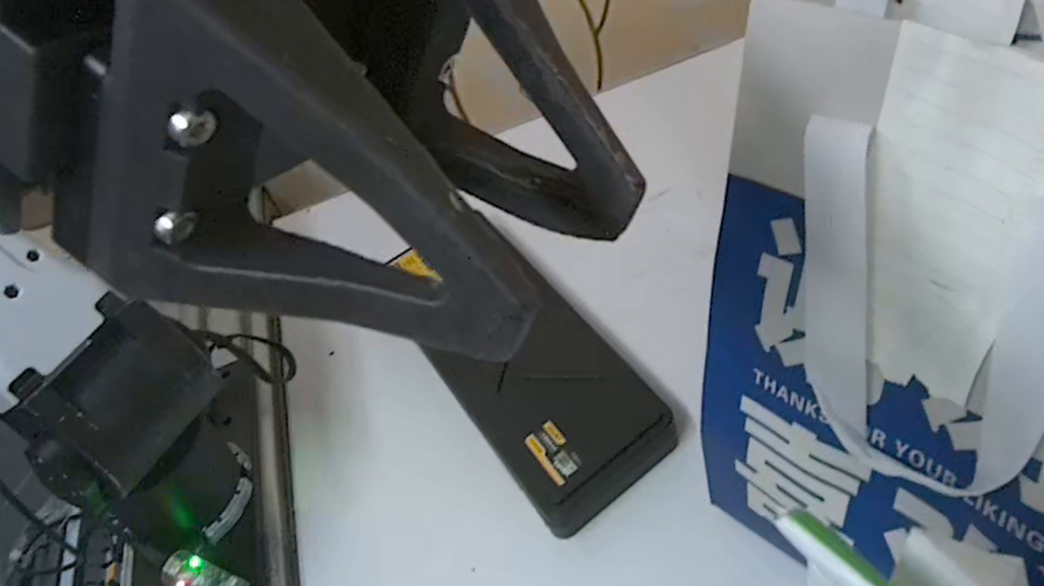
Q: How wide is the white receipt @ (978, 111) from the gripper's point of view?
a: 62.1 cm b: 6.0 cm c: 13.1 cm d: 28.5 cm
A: b
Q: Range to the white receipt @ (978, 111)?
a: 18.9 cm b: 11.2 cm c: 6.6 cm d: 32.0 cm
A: d
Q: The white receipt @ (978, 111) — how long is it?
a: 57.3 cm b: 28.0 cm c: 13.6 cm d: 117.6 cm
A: c
